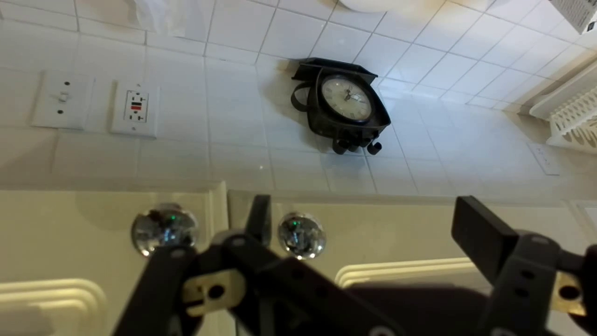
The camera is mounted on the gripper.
<question>Report the depth value at the round knob located at (164, 227). Roughly is fine. Spell it out.</question>
<answer>seven inches</answer>
<question>Would a 4 inches slot accommodate the clock located at (347, 113) widthwise? Return a boolean.</question>
<answer>false</answer>
<question>Range to the clock located at (347, 113)? Roughly is fine. Spell it out.</question>
<answer>twenty-eight inches</answer>
